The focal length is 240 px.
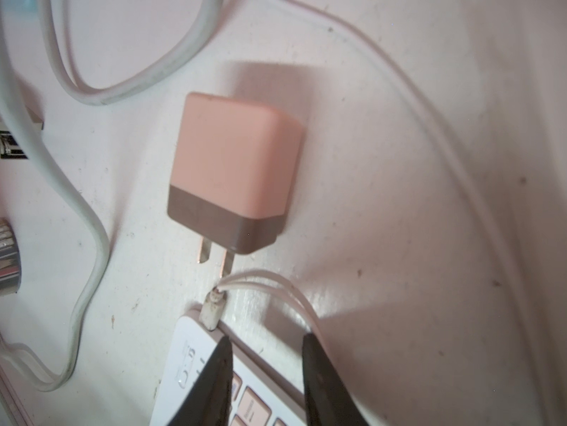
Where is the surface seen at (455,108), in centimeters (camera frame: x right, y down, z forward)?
(4.8, -2.7, 6.9)

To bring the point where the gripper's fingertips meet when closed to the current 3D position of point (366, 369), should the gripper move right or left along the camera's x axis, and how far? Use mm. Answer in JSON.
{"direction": "right", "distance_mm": 35}

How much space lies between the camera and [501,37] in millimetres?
63

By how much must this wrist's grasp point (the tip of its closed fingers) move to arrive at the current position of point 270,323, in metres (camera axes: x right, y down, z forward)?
(-0.001, -0.005, 0.011)

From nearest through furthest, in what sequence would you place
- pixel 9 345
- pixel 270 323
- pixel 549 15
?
pixel 549 15
pixel 270 323
pixel 9 345

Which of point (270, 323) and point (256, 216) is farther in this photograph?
point (270, 323)

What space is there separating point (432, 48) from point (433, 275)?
0.203ft

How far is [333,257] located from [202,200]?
2.03 inches

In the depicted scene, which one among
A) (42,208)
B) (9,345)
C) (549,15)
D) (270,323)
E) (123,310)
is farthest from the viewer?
(9,345)

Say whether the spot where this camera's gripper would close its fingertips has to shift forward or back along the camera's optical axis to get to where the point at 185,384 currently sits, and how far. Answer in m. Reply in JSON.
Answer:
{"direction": "forward", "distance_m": 0.035}

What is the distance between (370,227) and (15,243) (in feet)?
1.19

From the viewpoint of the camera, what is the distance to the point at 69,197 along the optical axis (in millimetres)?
110

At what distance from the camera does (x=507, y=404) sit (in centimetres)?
7.2

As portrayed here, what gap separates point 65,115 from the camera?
0.17 metres

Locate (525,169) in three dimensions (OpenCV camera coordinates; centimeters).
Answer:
(6.2, -1.0, 6.5)

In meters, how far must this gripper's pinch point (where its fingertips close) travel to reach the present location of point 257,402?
0.03

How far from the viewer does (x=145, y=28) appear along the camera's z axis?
0.12 metres

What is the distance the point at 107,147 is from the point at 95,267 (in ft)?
0.26

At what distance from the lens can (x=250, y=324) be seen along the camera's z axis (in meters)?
0.11

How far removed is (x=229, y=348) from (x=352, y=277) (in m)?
0.05

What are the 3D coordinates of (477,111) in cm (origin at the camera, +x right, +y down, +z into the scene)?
(5.2, -2.5, 6.7)

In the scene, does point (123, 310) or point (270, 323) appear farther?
point (123, 310)

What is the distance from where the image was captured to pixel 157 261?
0.14 metres

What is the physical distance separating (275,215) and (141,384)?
0.16m

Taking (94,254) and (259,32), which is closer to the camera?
(259,32)

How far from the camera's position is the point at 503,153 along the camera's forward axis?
0.07m

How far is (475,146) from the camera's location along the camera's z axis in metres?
0.07
